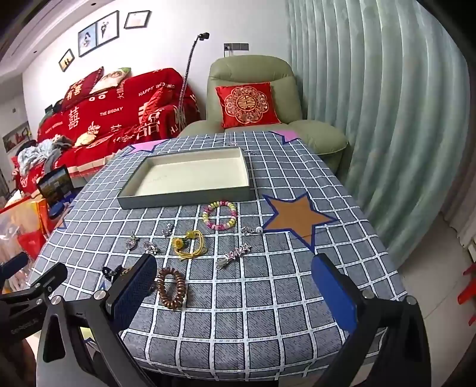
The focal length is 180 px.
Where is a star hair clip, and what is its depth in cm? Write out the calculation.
Pixel: (245, 247)
Endpoints: (216, 266), (250, 245)
Apparent size = √((250 - 216)² + (266 - 245)²) = 40 px
Actual size ≈ 6.1 cm
Distance from the camera = focal length × actual size / apparent size = 180 × 6.1 / 40 = 27.4 cm
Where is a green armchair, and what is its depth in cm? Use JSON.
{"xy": [327, 141], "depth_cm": 86.6}
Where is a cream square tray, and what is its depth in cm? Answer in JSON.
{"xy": [197, 176], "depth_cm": 45.0}
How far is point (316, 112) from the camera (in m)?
1.204
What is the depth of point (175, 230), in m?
0.314
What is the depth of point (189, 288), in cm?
22.8
